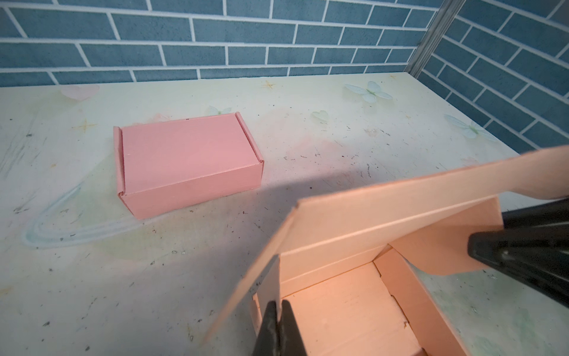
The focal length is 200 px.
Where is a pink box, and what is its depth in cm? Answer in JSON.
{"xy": [186, 162], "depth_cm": 22.8}
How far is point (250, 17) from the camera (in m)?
0.399
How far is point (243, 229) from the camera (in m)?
0.238
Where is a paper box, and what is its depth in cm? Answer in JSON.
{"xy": [324, 287], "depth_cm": 21.3}
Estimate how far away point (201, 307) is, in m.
0.187
